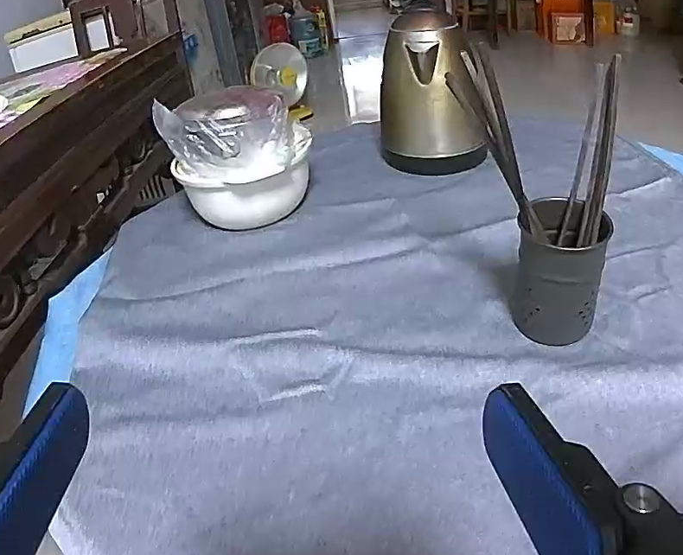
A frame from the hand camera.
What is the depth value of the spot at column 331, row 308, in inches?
19.9 inches

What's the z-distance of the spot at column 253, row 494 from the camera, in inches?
13.7 inches

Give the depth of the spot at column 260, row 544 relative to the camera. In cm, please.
31.4 centimetres

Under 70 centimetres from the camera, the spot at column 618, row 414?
Yes

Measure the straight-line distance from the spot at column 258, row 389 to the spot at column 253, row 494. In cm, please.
10.2 centimetres

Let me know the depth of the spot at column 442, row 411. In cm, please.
39.0 centimetres

